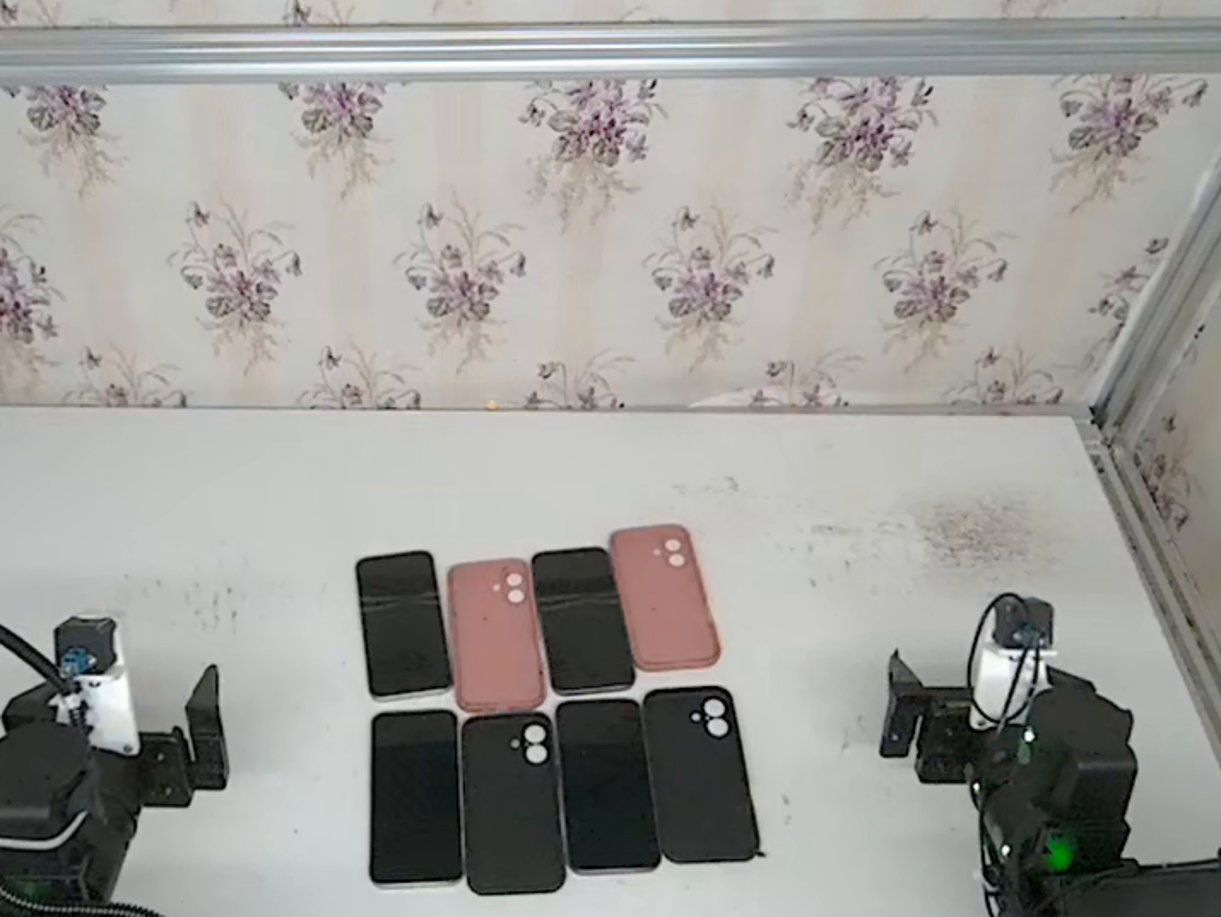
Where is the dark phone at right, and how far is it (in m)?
(397, 594), 1.087 m
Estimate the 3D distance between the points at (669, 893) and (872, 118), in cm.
67.2
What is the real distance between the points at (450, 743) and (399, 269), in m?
0.46
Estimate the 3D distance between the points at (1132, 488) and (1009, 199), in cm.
33.5
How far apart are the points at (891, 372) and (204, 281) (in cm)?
69.0
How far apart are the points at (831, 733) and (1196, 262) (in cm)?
56.3
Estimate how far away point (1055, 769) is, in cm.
73.1
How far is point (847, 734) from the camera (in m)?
1.01
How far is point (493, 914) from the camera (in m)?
0.91
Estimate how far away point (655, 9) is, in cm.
101.5
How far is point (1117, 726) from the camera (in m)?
0.74
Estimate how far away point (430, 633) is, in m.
1.06
